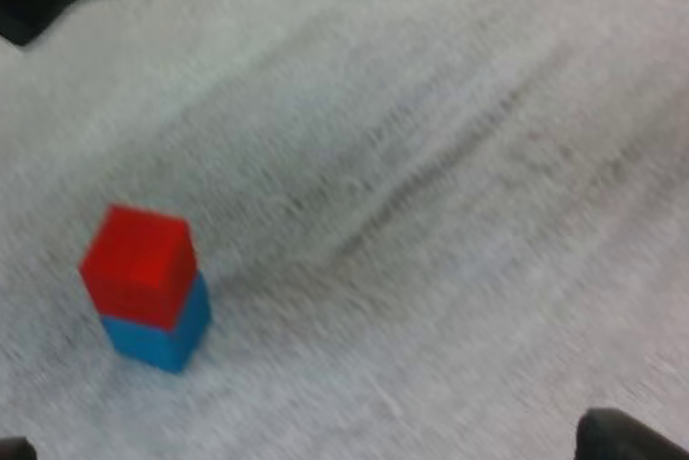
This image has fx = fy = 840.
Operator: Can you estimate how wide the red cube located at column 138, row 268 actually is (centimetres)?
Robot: 5.4 centimetres.
